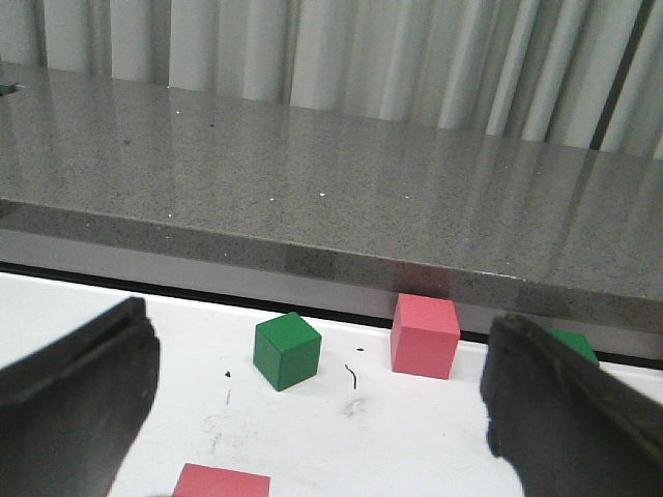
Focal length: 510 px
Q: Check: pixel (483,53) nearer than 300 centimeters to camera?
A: Yes.
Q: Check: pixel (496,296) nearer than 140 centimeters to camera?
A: Yes.
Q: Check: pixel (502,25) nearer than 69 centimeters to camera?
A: No.
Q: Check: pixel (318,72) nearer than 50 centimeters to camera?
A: No.
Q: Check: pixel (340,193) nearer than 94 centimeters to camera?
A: Yes.
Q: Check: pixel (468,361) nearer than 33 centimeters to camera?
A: No.
